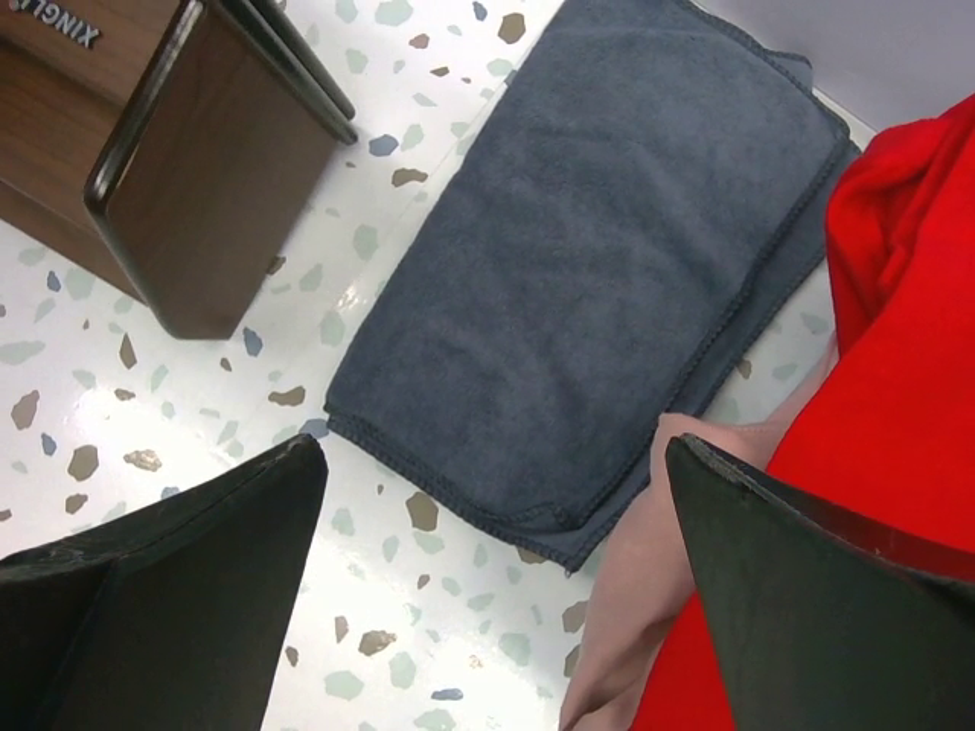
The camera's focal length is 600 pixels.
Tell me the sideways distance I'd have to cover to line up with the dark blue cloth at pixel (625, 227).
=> 6.8cm right
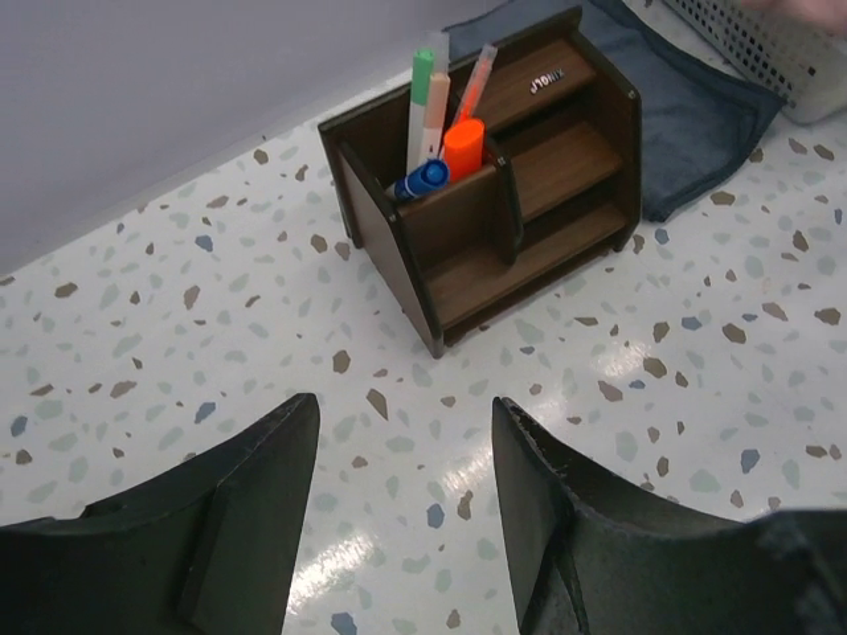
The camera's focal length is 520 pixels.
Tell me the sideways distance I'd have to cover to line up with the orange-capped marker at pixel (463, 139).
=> 2.8cm right
